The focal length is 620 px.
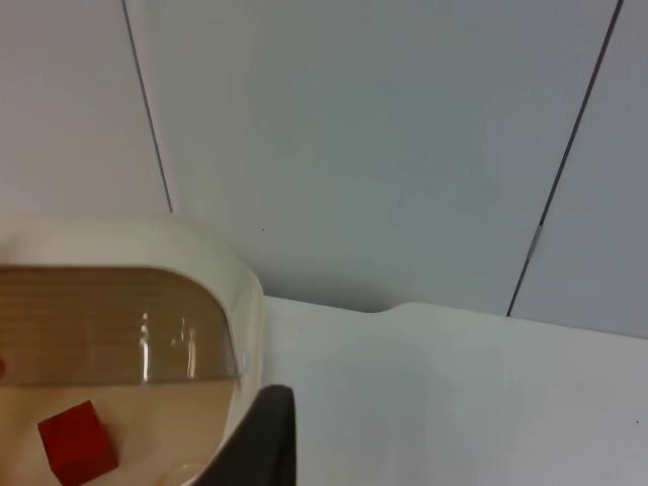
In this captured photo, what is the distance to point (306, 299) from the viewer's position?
788 millimetres

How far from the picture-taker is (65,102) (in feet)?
2.07

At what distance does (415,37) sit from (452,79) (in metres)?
0.05

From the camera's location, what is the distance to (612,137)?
537 mm

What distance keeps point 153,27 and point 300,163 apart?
0.18m

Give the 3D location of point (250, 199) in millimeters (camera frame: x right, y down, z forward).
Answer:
(-80, -67, 677)

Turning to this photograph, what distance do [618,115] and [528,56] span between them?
9.6 centimetres

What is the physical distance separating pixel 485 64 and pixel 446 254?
23.1 centimetres

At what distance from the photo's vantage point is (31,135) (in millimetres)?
674

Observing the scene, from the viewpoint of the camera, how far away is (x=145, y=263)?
428mm

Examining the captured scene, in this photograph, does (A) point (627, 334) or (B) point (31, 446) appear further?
(A) point (627, 334)

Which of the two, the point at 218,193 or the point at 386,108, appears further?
the point at 218,193

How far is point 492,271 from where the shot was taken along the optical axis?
686 millimetres

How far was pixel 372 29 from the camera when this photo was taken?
19.90 inches

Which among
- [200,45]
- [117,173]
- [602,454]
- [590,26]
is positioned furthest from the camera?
[117,173]

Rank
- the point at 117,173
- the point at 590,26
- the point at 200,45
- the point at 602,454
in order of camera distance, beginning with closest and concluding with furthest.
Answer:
the point at 590,26 → the point at 200,45 → the point at 602,454 → the point at 117,173

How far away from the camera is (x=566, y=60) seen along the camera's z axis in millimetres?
492

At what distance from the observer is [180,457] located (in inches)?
23.29

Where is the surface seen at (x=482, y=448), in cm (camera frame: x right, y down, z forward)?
(15.7, 18.5, 61.1)

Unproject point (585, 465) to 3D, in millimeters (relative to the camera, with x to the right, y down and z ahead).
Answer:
(254, 198, 602)

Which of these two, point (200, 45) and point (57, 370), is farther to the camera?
point (57, 370)

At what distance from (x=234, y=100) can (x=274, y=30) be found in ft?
0.28

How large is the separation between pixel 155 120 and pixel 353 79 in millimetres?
211
